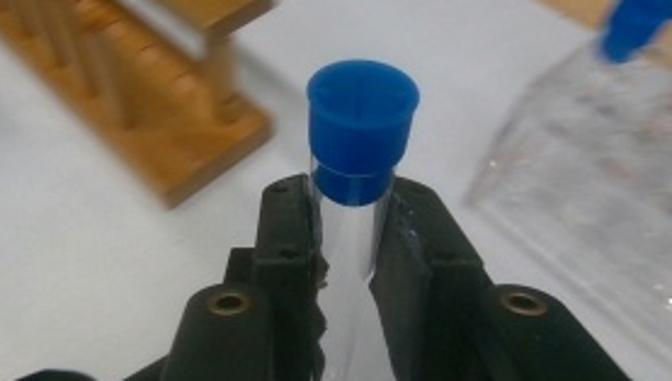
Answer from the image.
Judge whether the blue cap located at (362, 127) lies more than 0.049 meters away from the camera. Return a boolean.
true
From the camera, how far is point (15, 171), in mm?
239 millimeters
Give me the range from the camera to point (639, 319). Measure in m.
0.231 meters
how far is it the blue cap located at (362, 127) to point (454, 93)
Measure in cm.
25.1 centimeters
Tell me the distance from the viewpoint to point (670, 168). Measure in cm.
19.2 centimeters
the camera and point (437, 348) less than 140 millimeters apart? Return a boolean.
true
